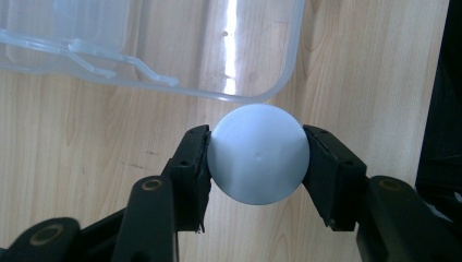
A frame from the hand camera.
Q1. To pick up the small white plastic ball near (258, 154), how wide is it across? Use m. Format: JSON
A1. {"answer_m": 0.04}

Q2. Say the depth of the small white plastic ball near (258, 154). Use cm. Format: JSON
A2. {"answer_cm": 9}

